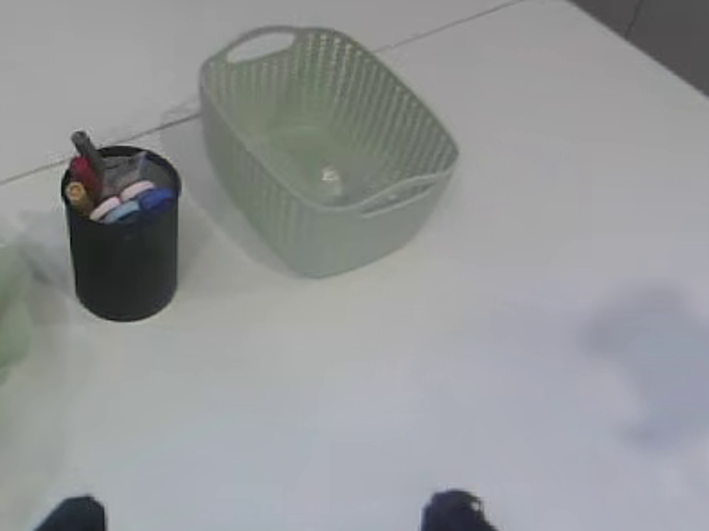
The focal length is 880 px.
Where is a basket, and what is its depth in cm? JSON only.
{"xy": [328, 153], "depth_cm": 80.5}
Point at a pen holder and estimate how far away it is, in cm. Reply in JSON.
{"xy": [125, 261], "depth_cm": 61.8}
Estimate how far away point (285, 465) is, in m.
0.601
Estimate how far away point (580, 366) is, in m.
0.673
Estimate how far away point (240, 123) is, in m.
0.794
